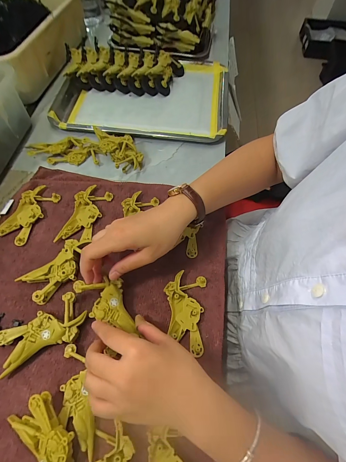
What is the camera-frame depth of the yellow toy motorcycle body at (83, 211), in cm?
36.9
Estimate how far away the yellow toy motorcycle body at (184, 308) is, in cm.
30.8
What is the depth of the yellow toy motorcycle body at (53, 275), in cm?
32.3
